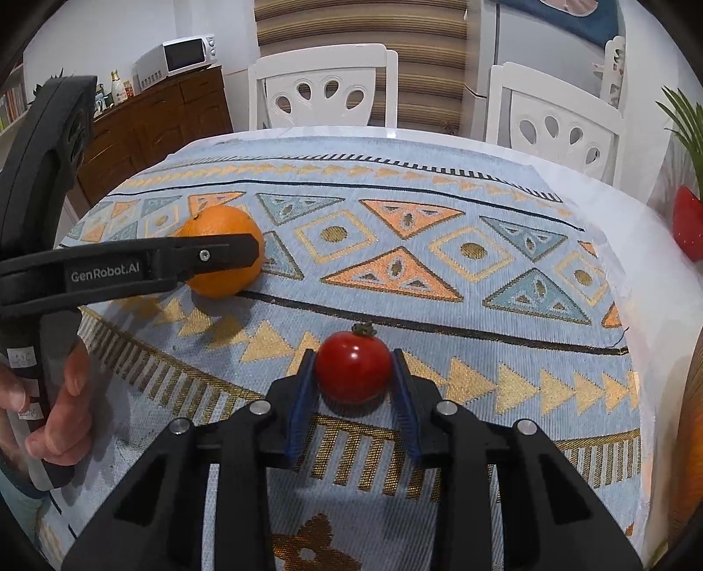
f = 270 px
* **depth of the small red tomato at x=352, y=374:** 10.3 centimetres
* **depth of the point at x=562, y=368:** 11.8 centimetres
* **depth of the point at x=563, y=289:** 15.0 centimetres
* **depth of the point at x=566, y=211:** 21.0 centimetres
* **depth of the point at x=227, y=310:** 16.0 centimetres
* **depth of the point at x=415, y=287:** 16.3 centimetres
